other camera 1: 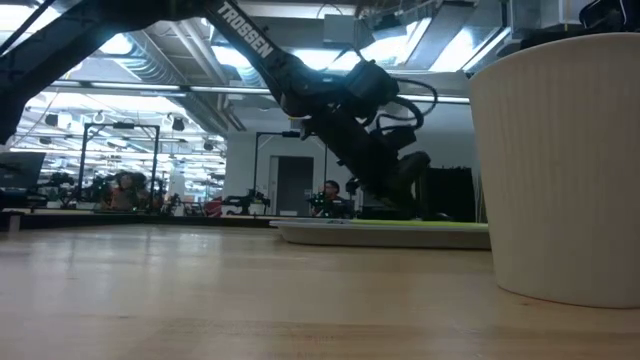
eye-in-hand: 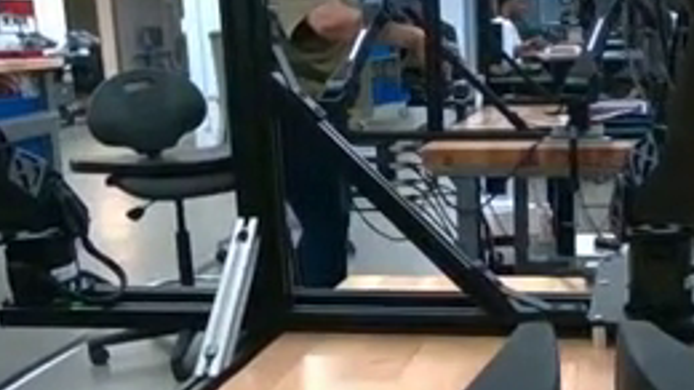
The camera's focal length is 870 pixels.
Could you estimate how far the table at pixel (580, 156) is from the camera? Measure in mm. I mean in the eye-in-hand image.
1967
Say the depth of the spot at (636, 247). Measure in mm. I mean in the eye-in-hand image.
725
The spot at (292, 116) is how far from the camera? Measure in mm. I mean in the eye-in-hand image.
824
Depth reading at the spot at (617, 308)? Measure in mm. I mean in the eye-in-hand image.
733
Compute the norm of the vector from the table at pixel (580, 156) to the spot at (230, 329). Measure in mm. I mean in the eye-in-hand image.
1370
